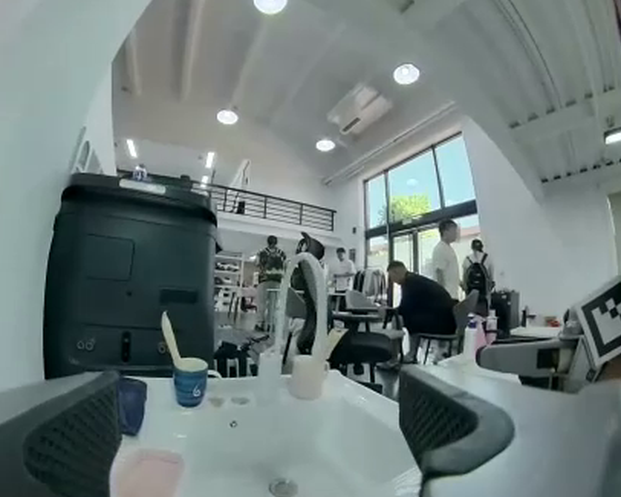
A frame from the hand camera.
How far from the point at (103, 153) is the point at (352, 132) in feet?
=> 18.5
what is distance of the point at (360, 159) to the camera
In feet, please.
=> 20.2
Any pale toothbrush in view?
=> Yes
